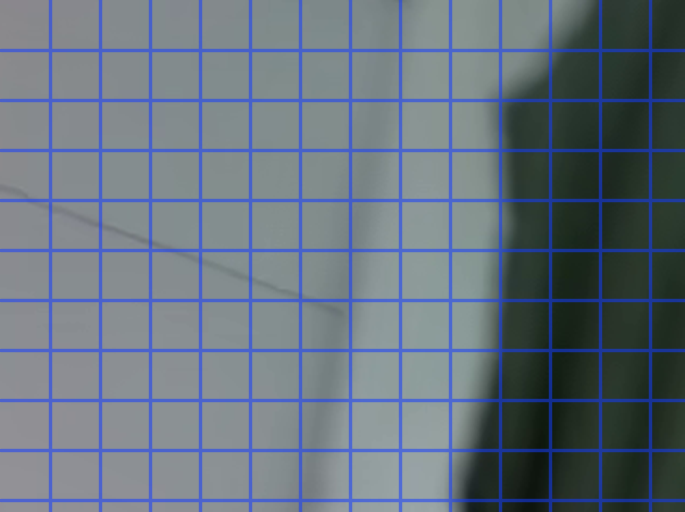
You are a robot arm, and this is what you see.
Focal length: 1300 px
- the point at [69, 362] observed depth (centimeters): 115
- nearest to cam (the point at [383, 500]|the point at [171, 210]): point at [383, 500]
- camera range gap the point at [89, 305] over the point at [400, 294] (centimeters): 17
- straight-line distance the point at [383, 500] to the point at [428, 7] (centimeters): 55
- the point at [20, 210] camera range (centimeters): 119
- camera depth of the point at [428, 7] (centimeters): 124
